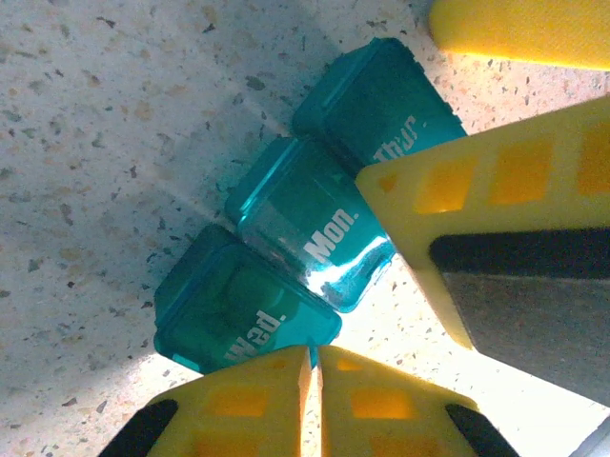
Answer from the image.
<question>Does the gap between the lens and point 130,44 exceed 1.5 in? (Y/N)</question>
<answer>Y</answer>
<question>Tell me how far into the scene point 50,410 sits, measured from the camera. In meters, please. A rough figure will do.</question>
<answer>0.09</answer>
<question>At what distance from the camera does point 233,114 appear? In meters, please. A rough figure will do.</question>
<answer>0.09</answer>
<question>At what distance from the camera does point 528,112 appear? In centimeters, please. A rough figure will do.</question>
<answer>14</answer>
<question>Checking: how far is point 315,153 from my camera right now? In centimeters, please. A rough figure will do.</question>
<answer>8</answer>
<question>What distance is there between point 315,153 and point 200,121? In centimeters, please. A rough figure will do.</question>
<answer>3</answer>
